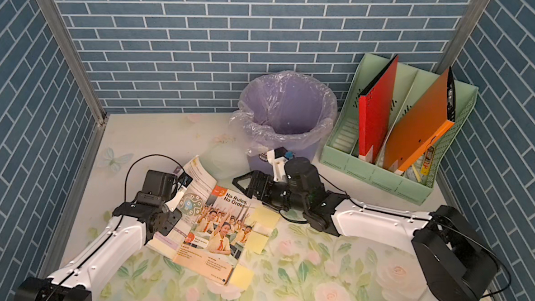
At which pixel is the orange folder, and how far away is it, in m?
(431, 113), 0.795 m
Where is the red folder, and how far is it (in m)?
(376, 105), 0.908 m
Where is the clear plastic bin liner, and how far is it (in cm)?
(278, 109), 102.3 cm
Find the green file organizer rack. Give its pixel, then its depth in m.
(393, 126), 1.144 m
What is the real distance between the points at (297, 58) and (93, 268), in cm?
84.9
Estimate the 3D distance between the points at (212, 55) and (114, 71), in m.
0.34
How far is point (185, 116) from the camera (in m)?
1.24
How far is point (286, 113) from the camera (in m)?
1.04
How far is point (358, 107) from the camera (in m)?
0.89
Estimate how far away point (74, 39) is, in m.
1.03
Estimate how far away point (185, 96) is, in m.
1.20
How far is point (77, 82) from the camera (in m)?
1.12
